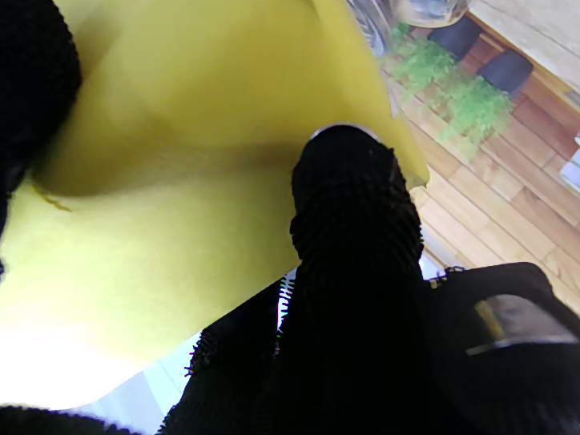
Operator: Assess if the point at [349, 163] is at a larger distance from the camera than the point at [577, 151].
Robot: No.
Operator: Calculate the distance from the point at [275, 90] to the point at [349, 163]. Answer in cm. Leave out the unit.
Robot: 2.3
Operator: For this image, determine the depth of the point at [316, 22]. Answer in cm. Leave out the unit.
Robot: 8.5
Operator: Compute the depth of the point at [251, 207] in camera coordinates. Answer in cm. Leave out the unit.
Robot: 9.8
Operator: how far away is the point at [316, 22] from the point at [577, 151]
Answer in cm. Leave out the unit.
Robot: 53.1
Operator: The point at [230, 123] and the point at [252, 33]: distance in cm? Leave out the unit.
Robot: 1.8
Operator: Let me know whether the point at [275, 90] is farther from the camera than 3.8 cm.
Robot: Yes.
